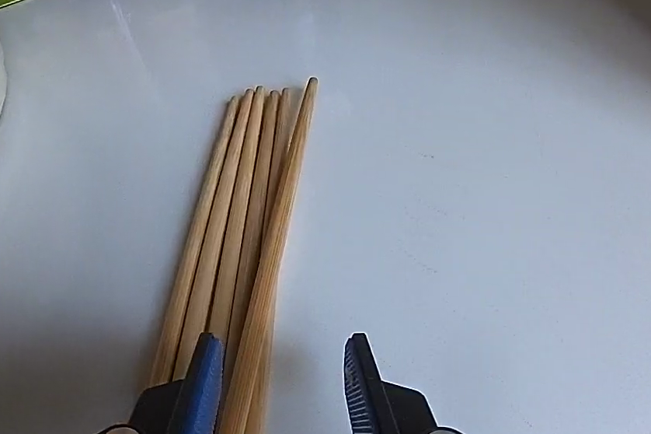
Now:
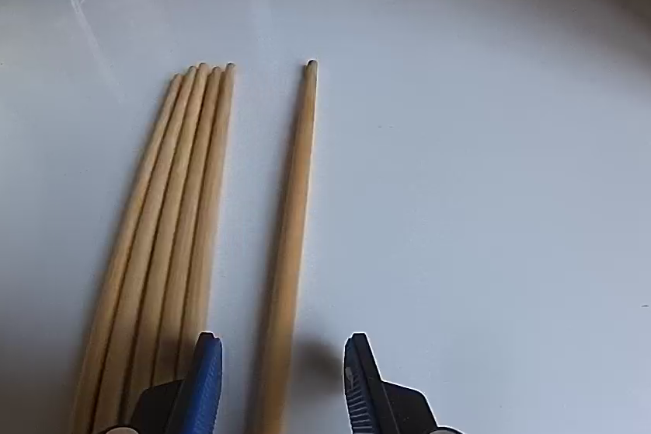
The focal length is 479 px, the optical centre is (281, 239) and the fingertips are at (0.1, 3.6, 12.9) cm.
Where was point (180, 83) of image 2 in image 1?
[238, 106]
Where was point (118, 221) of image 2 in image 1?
[181, 242]
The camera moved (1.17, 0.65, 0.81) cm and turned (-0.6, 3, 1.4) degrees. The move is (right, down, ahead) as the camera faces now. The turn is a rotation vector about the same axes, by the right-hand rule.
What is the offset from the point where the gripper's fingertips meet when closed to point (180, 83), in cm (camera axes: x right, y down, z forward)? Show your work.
Same point in image 1: (238, 106)
Lens distortion: too large to triangulate
Estimated depth ≈ 20.0 cm
Right of the camera ≈ -4.4 cm
Down from the camera ≈ -6.9 cm
Offset = (right, down, depth) − fingertips = (-4.4, -6.9, 20.0) − (0.1, 3.6, 12.9) = (-4.5, -10.5, 7.1) cm
If I closed now, would that point be between the fingertips? no
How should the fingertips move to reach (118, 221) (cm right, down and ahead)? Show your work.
Same point in image 1: (181, 242)
Lens distortion: too large to triangulate
Estimated depth ≈ 16.8 cm
Right of the camera ≈ -6.0 cm
Down from the camera ≈ -0.7 cm
Offset = (right, down, depth) − fingertips = (-6.0, -0.7, 16.8) − (0.1, 3.6, 12.9) = (-6.1, -4.3, 3.9) cm
If I closed now, would that point be between the fingertips? no
